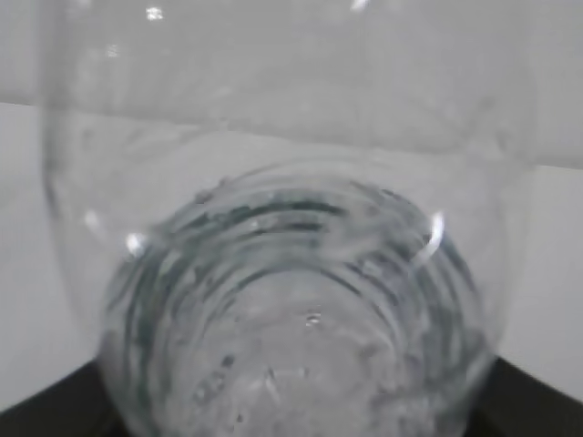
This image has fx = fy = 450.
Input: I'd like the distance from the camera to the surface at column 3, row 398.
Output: Approximately 212 millimeters.
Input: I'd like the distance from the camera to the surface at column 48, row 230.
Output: Approximately 317 millimeters.
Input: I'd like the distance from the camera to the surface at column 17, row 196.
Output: Approximately 354 millimeters.
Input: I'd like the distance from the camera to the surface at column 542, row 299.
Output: Approximately 260 millimeters.
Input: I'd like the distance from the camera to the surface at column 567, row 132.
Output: Approximately 385 millimeters.
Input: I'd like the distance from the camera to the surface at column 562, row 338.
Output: Approximately 238 millimeters.
